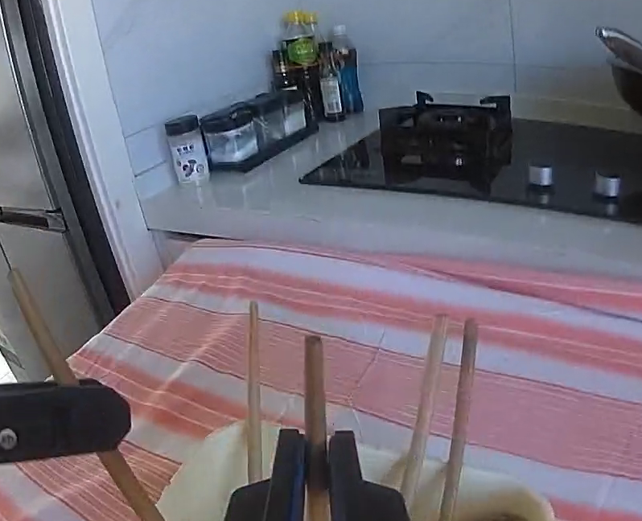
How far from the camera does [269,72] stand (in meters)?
0.993

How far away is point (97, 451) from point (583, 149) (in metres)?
0.789

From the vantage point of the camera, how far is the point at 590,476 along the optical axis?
284 millimetres

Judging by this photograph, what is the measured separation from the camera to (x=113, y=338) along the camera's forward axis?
1.732ft

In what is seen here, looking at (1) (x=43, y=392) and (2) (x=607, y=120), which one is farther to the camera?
(2) (x=607, y=120)

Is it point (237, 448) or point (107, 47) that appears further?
point (107, 47)

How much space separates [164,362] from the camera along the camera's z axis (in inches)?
18.63

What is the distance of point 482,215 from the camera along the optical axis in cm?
54.0

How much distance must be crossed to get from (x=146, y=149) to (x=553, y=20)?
791mm

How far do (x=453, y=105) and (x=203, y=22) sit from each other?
468 mm

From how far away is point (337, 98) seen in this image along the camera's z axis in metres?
1.014

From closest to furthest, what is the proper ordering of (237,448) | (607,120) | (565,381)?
(237,448) → (565,381) → (607,120)

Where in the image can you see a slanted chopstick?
(39, 327)

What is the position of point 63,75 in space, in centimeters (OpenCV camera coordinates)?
(-36.9, -27.8, 61.3)

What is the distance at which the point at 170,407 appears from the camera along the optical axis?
0.413 metres

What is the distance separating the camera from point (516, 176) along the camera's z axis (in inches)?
24.45

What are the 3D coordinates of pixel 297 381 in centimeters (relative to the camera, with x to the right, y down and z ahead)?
(-2.1, 10.5, 42.0)

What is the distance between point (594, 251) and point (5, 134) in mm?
982
